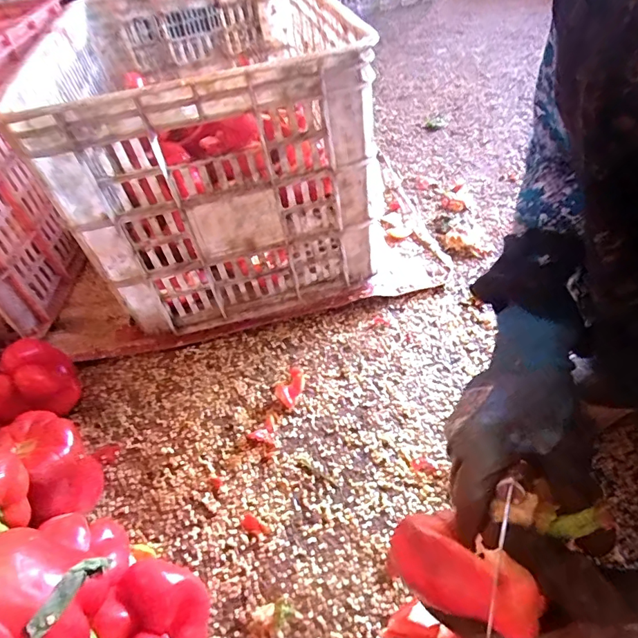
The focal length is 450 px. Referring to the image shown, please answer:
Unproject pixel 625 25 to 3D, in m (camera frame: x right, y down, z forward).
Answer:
(0.106, -0.101, 0.152)

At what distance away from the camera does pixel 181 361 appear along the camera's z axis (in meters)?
0.584

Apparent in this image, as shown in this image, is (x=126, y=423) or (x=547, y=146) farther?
(x=126, y=423)

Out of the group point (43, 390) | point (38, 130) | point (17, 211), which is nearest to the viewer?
point (38, 130)

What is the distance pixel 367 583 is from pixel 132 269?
0.399m

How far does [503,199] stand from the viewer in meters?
0.742

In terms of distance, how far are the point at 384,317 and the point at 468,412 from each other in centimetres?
29.9

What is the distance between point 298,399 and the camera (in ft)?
1.713

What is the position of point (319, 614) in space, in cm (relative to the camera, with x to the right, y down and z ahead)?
(0.1, 24.8, 37.8)

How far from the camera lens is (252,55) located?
826mm

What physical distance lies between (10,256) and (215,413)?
1.074ft

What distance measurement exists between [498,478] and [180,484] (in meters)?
0.331

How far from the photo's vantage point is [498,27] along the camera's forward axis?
1.314 m

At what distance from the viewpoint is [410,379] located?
0.526 meters

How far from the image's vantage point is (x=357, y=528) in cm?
42.0

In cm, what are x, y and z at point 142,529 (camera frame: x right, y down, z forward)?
(-17.0, 20.4, 44.5)

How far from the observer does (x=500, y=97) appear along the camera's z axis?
1006mm

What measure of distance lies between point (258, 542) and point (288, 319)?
27.5 cm

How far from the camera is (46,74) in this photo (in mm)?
544

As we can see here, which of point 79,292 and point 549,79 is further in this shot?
point 79,292

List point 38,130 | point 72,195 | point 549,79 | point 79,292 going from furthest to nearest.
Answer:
point 79,292 > point 72,195 > point 38,130 > point 549,79

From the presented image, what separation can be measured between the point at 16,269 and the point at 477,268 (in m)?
0.608
